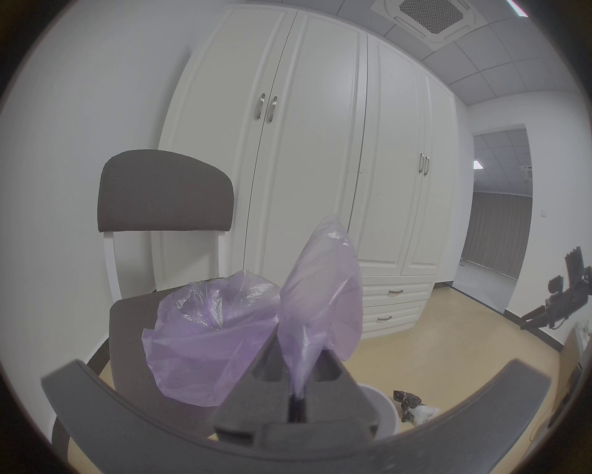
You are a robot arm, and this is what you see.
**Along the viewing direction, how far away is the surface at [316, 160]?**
It's 559 mm away.

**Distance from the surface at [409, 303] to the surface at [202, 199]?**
Around 1199 mm, point to point.

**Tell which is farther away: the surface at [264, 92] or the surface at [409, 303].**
The surface at [409, 303] is deeper.

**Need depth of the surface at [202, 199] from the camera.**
The camera is 412 mm from the surface at [202, 199].

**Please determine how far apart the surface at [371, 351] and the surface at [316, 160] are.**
My estimate is 1017 mm.

